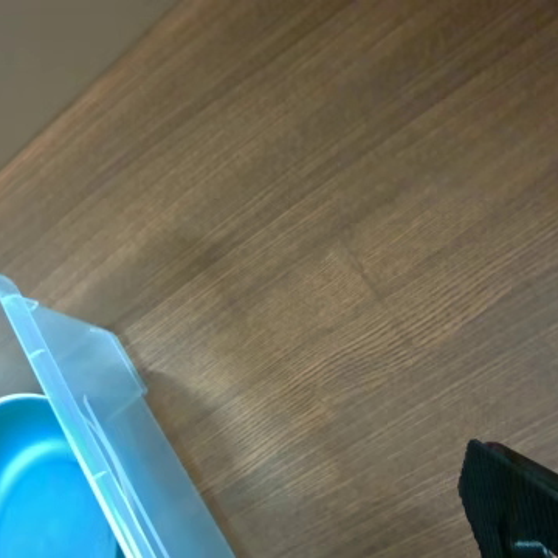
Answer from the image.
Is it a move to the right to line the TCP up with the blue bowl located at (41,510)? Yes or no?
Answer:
no
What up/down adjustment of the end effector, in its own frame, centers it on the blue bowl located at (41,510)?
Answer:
It's 0.249 meters down.
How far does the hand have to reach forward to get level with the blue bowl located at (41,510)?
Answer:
Something like 0.200 meters.
